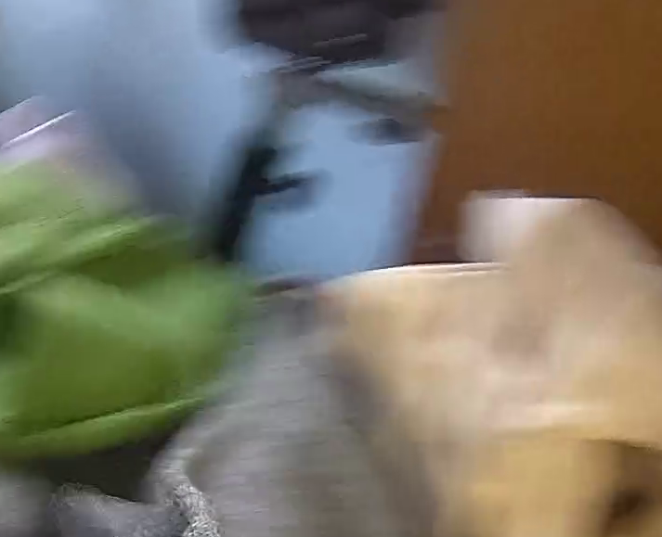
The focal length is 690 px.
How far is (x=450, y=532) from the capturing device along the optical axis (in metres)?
0.230

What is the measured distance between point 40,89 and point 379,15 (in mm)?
813

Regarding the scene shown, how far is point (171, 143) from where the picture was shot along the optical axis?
1.156 metres

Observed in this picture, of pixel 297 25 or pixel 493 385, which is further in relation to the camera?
pixel 297 25

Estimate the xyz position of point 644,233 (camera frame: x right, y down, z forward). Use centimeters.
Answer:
(19.9, -3.0, 40.7)

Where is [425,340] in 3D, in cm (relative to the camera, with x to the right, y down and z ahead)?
(3.7, 2.7, 26.5)

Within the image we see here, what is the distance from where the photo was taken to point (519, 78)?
0.389 meters

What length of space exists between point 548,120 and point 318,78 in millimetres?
373

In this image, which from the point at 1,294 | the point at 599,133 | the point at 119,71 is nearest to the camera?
the point at 1,294

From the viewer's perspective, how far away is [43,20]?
1.117 meters

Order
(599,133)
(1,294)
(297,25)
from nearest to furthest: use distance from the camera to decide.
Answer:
(1,294)
(599,133)
(297,25)

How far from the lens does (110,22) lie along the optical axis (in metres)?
1.083

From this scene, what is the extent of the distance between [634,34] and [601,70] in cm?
3.1

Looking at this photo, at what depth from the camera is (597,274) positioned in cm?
27.3

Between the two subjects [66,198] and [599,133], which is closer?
[66,198]

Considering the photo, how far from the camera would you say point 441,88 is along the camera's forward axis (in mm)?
412

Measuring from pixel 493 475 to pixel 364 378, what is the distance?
0.204ft

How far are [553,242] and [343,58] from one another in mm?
463

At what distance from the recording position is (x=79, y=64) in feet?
3.750

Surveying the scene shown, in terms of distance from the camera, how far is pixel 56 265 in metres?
0.248

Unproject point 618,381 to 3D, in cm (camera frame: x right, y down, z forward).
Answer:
(11.2, 3.8, 24.7)

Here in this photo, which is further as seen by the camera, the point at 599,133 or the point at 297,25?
the point at 297,25

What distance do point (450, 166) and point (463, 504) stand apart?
25.0 cm
